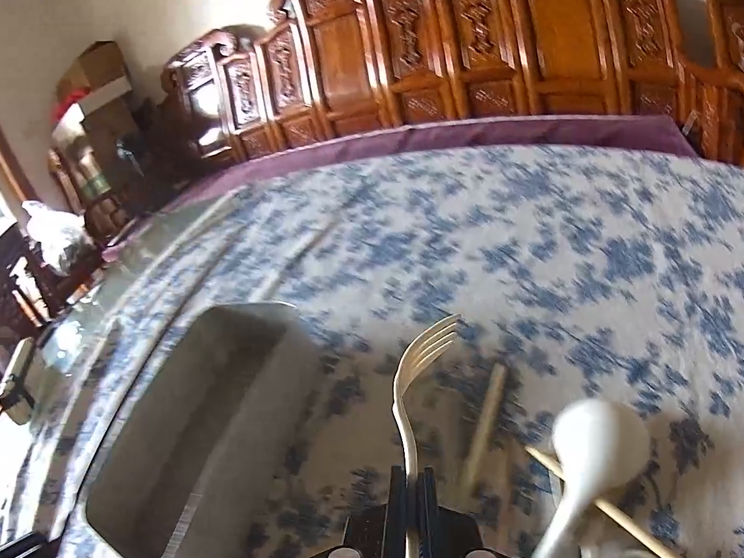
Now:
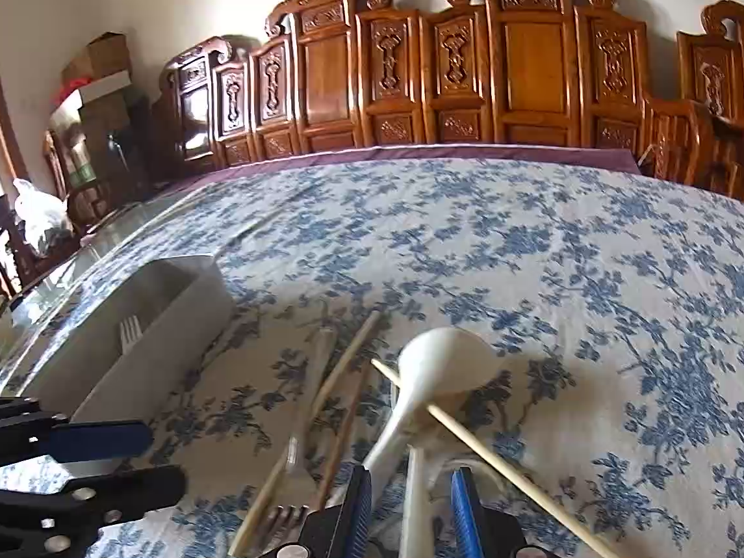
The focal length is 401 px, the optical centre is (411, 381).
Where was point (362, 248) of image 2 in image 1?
[453, 272]
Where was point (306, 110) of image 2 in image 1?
[325, 94]
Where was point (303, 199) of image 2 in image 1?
[359, 205]
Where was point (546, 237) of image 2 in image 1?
[648, 252]
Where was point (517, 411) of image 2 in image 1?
[667, 484]
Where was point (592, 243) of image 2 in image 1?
[693, 259]
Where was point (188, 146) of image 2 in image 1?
[202, 143]
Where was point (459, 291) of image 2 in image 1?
[581, 332]
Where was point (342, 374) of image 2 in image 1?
[484, 452]
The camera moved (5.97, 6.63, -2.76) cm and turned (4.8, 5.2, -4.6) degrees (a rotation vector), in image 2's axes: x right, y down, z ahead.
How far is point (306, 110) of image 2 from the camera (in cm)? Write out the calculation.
In image 1: (325, 94)
Lens distortion: too large to triangulate
Depth: about 116.5 cm
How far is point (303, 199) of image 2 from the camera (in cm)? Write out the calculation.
In image 1: (359, 205)
Lens distortion: too large to triangulate
Depth: about 51.4 cm
